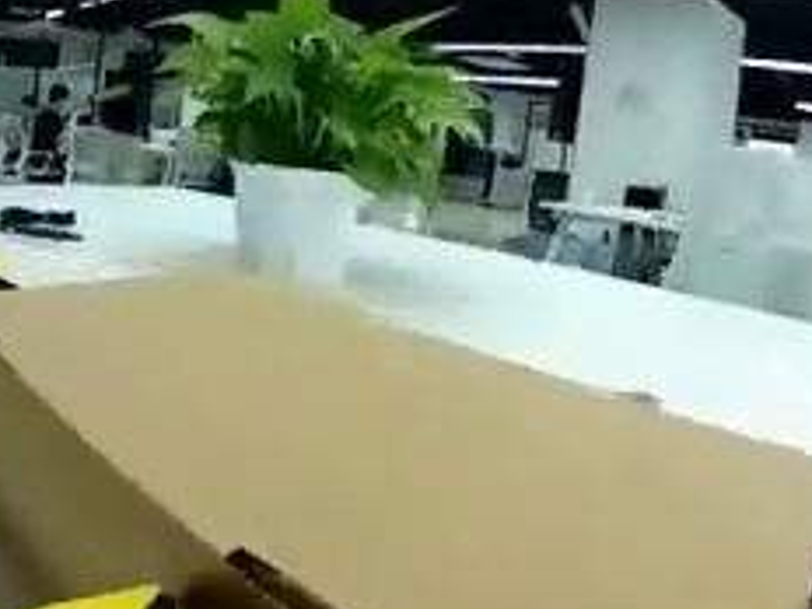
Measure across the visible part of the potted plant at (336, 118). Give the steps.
True span ≈ 28.4 cm
Opposite edges: (226, 160), (459, 73)
Span in pixels = √((459 − 226)² + (160 − 73)²) = 249 px
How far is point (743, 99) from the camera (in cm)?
544.5
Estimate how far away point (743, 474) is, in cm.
16.4
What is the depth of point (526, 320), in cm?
79.4
